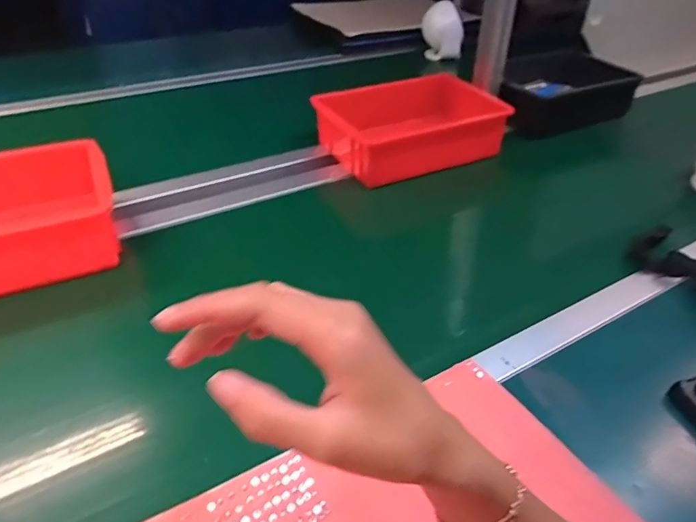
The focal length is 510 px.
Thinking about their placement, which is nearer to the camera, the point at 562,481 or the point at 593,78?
the point at 562,481

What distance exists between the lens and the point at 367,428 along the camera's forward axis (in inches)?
8.08

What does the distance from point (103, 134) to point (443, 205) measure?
126.9cm

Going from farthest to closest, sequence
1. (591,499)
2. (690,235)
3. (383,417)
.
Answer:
(690,235) > (591,499) > (383,417)

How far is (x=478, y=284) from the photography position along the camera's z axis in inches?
48.79

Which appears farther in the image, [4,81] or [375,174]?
[4,81]

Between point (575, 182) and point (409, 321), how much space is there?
1.831 ft

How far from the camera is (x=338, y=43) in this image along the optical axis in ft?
4.43

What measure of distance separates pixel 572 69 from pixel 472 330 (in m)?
0.69

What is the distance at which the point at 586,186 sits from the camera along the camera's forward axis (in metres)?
0.98

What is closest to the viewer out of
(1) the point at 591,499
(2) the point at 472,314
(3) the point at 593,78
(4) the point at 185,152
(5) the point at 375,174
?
(1) the point at 591,499

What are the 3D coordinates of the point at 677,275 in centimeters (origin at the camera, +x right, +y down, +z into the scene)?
(39.5, 1.7, 58.5)

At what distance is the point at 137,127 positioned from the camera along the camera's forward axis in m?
1.72

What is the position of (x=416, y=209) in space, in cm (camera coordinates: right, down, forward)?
(14.7, -11.0, 107.8)

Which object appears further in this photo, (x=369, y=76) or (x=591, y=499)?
(x=369, y=76)

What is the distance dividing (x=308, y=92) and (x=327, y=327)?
1394mm

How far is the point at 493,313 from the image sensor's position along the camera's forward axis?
1.29m

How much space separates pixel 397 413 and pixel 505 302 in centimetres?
113.1

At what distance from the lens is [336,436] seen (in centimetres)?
20.2

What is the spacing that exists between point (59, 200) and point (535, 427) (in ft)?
2.22

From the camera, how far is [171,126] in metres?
1.71

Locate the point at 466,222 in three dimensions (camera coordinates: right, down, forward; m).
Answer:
(0.257, -0.084, 1.086)

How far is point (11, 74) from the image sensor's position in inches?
86.15
